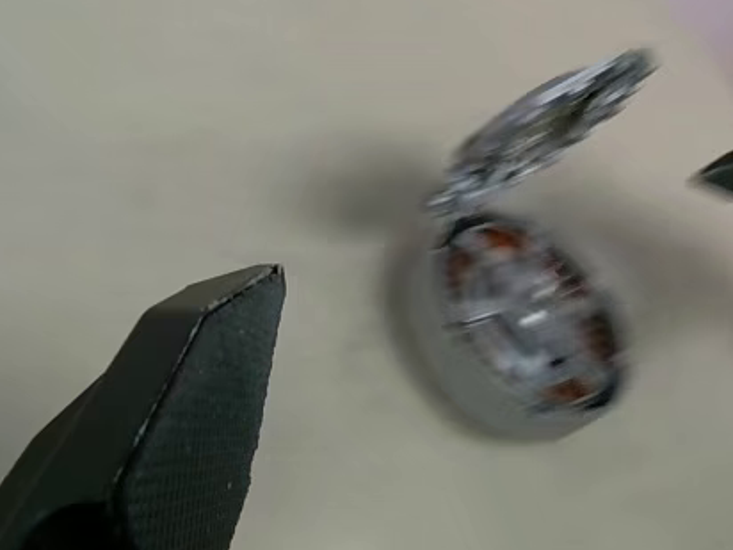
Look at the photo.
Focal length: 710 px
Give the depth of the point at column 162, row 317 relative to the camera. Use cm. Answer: 7.8cm.
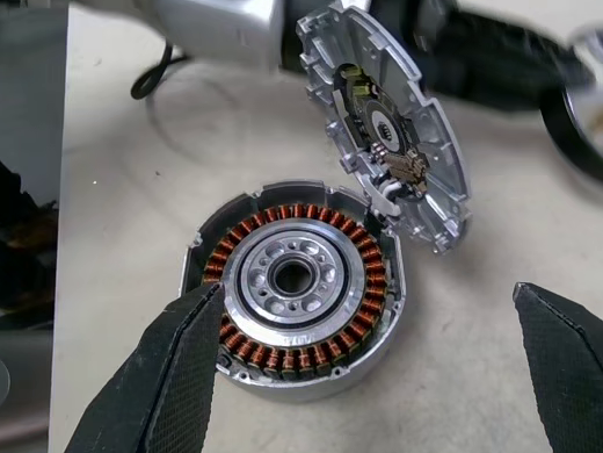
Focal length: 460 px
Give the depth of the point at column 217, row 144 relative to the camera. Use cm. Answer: 25.4cm.
